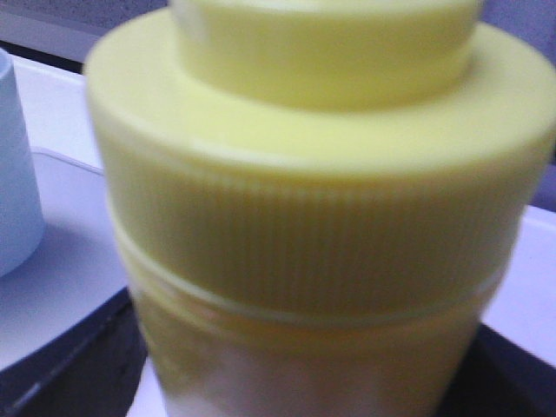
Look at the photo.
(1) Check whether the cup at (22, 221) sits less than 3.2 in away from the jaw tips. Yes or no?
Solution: No
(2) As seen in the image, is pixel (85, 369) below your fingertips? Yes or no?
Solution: Yes
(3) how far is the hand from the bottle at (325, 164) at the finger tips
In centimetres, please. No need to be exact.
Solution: Roughly 6 cm
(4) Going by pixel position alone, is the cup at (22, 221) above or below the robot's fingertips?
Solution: Above
